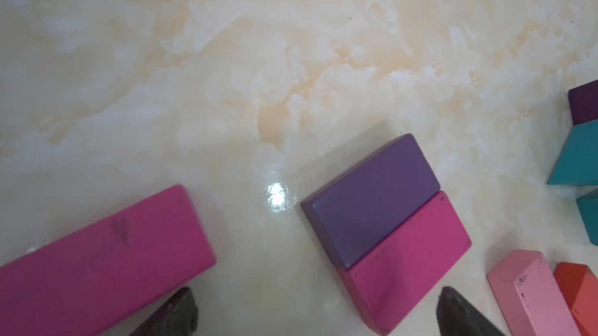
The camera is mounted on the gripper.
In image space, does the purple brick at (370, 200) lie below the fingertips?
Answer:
No.
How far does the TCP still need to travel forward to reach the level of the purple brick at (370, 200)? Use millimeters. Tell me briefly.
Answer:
That'd be 30 millimeters.
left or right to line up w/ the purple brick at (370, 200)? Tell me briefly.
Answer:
Hmm, right.
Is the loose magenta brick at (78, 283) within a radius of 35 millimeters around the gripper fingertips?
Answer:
No
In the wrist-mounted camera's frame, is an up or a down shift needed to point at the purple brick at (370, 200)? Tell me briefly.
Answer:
In the picture, up.
